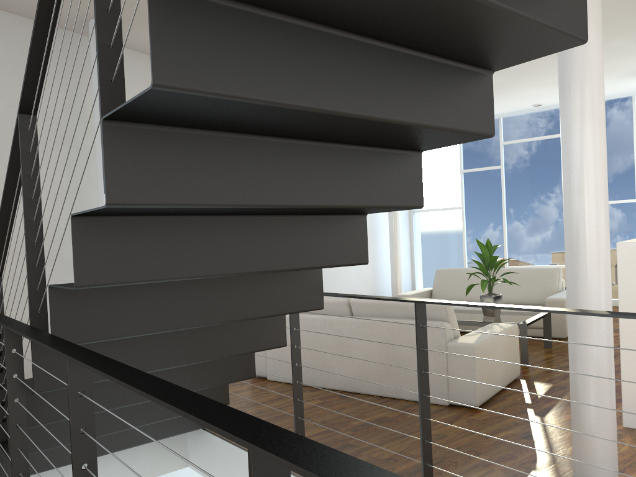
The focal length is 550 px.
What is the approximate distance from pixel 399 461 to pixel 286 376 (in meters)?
1.43

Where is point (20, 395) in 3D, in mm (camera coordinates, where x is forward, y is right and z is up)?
(1658, -895, -429)

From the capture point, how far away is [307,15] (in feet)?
3.33

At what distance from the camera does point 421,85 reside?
125 centimetres

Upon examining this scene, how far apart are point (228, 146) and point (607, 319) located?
1486mm

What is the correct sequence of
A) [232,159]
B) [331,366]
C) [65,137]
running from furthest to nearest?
[65,137] > [331,366] > [232,159]

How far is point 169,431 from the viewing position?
2.67 m

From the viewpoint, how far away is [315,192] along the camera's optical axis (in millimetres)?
1369

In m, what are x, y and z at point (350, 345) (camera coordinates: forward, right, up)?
(3.27, 0.19, -0.55)

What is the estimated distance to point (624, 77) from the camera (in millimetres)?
5498

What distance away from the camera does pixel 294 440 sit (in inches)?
22.1

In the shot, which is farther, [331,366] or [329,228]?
[331,366]

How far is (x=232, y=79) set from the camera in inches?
37.1

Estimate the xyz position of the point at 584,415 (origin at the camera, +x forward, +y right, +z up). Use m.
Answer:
(1.96, 0.95, -0.58)

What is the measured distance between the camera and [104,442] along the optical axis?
2.47 meters

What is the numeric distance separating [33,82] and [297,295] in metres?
1.04

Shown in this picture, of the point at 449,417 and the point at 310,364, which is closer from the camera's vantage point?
the point at 449,417

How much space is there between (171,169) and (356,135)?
0.45 metres

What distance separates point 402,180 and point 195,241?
60cm

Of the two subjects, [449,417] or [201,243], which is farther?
[449,417]

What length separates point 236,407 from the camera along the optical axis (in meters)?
3.09

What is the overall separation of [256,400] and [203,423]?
8.75 ft

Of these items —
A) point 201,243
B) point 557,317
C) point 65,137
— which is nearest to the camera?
point 201,243
